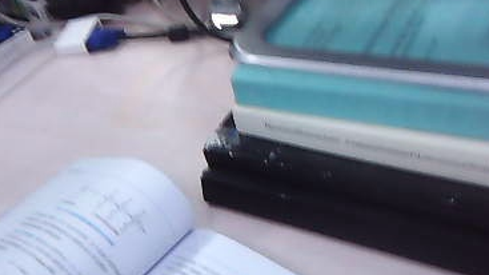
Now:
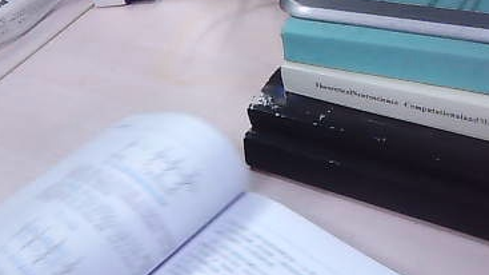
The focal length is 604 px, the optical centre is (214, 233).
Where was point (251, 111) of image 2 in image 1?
[206, 151]
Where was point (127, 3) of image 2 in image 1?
[88, 51]
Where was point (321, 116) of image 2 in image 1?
[271, 154]
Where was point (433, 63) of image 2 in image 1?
[368, 103]
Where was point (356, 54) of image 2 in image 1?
[298, 96]
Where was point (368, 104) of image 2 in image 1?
[312, 142]
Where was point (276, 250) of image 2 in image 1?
out of view
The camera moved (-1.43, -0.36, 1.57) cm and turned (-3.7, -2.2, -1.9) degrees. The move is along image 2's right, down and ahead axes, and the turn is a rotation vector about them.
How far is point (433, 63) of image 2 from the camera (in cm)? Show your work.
Match in image 1: (368, 103)
Lens distortion: small
With the camera's turn undone = (368, 103) rotated by (3.7, 2.2, 1.9) degrees = (401, 66)
Disparity in x = 401 − 433 = -32 px
Pixels from centre = 401 − 214 = 187 px
Depth = (focal length × move right − pixels from centre × move ahead) ÷ disparity = (604 × (-1.43) − 187 × 1.57) ÷ (-32) = (-863.72 − 293.59) ÷ (-32) = -1157.31 ÷ (-32) = 36.2 cm
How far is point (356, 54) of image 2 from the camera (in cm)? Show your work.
Match in image 1: (298, 96)
Lens distortion: small
With the camera's turn undone = (298, 96) rotated by (3.7, 2.2, 1.9) degrees = (329, 57)
Disparity in x = 329 − 356 = -27 px
Pixels from centre = 329 − 214 = 115 px
Depth = (focal length × move right − pixels from centre × move ahead) ÷ disparity = (604 × (-1.43) − 115 × 1.57) ÷ (-27) = (-863.72 − 180.55) ÷ (-27) = -1044.27 ÷ (-27) = 38.7 cm
